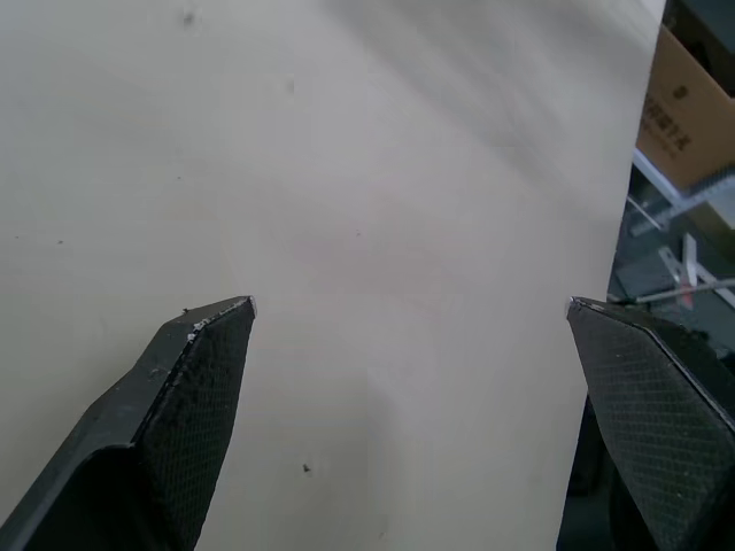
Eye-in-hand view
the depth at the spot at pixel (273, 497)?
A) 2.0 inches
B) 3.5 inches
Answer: B
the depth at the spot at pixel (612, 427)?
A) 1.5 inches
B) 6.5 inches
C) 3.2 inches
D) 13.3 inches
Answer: C
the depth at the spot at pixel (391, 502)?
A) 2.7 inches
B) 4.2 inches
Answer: B
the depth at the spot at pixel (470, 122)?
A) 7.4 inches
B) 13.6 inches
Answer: A
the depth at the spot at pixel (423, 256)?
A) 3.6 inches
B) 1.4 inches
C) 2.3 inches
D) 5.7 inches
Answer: D
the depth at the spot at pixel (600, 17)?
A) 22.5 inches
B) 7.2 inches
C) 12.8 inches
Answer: C
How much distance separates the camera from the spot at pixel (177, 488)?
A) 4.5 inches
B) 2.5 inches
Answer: B
